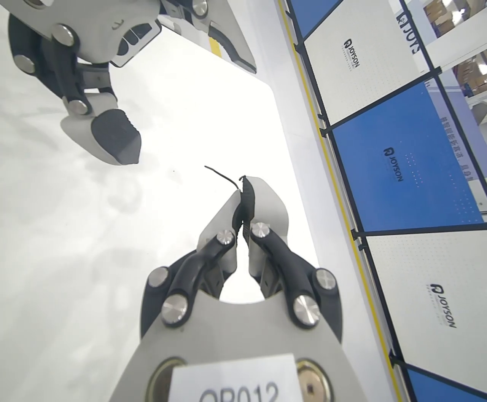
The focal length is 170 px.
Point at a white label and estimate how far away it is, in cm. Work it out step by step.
Location: (269, 378)
Opposite edges: (172, 378), (297, 378)
Span in pixels = 297 - 172 = 125 px
Real span ≈ 3.2 cm
Distance from the camera = focal length × real span / span in pixels = 170 × 3.2 / 125 = 4.4 cm
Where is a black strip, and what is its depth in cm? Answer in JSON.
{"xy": [430, 74], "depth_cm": 164.1}
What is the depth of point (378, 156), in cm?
194.3
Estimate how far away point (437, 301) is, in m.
1.59
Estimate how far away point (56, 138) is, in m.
0.22
